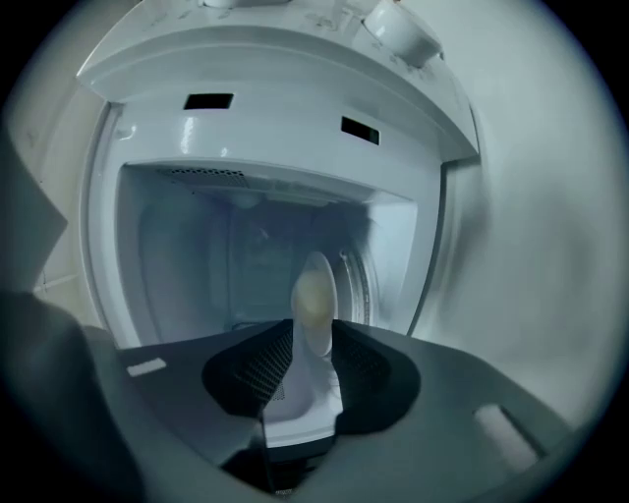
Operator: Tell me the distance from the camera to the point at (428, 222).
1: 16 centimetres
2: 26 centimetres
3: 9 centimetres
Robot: 3
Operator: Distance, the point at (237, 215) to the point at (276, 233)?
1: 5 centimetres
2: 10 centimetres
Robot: 2
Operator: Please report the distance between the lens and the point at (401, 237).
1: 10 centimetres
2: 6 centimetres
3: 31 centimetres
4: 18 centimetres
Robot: 1
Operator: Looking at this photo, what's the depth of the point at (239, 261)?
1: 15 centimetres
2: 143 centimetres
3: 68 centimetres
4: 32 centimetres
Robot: 4
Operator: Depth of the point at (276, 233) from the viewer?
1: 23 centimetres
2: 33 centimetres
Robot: 2
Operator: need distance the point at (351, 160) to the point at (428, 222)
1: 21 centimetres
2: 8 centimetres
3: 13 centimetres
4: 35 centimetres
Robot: 2
